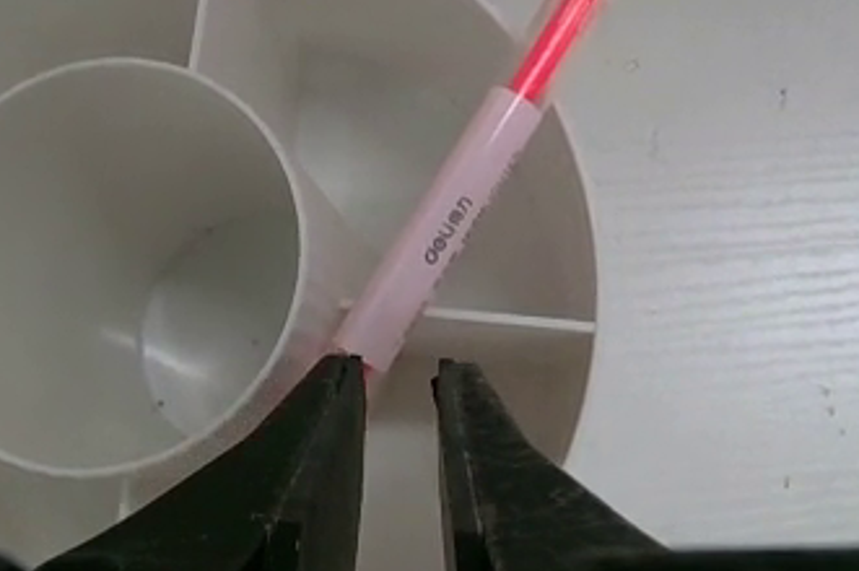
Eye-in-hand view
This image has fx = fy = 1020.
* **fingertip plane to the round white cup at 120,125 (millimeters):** 43
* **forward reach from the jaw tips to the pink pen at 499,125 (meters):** 0.04
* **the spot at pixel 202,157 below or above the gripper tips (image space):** above
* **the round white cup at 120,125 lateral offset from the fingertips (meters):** left: 0.05
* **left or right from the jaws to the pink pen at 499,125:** right
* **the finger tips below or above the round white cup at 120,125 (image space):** below
